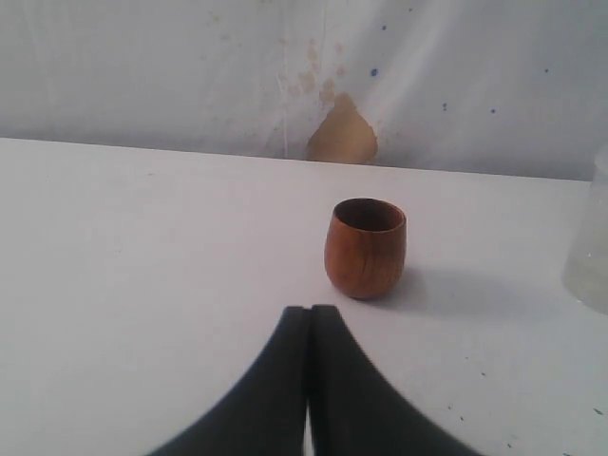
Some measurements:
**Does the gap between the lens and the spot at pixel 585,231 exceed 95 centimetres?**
No.

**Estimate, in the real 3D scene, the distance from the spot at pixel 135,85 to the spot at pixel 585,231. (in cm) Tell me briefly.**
approx 64.6 centimetres

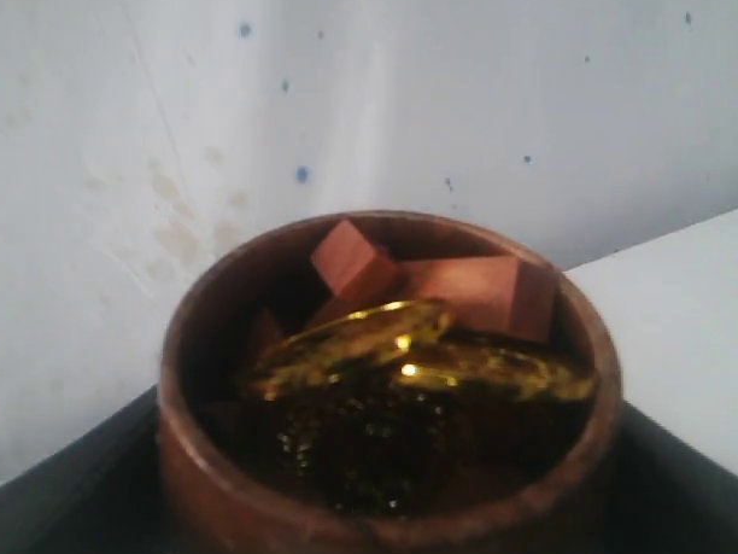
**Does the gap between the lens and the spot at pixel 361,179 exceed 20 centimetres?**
Yes.

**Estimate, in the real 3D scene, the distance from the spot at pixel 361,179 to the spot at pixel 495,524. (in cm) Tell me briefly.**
approx 40.7 centimetres

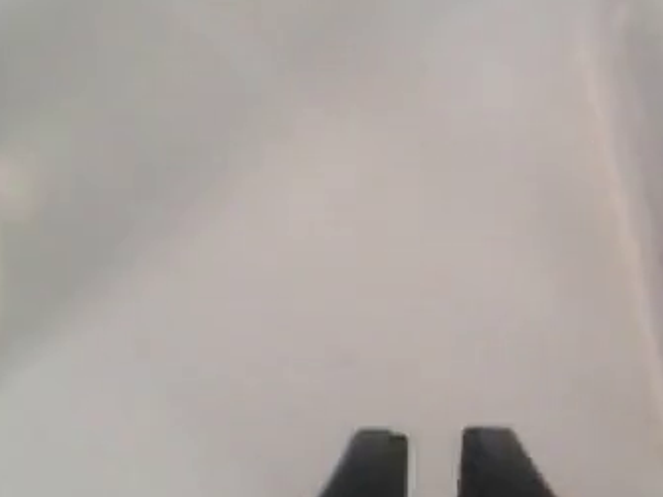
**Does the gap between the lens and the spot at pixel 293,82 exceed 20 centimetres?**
Yes.

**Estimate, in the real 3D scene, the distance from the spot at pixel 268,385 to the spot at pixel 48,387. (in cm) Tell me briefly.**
approx 5.1 centimetres

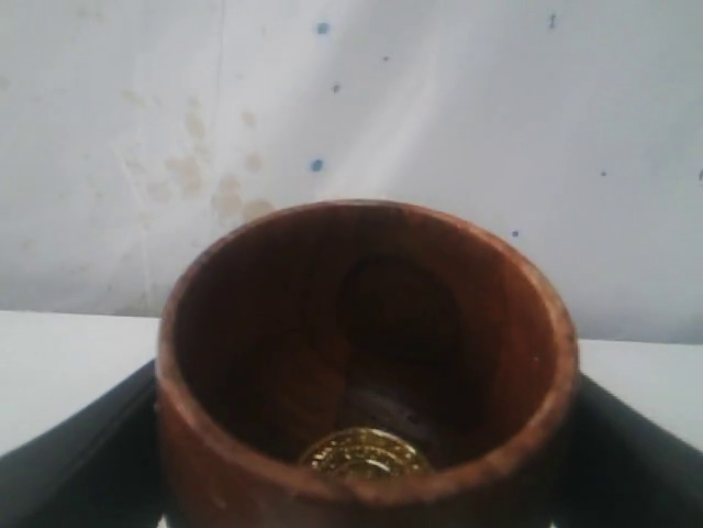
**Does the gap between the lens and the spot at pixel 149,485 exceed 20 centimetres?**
No.

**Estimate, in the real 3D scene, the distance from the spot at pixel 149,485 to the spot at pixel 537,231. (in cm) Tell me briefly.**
approx 44.9 centimetres

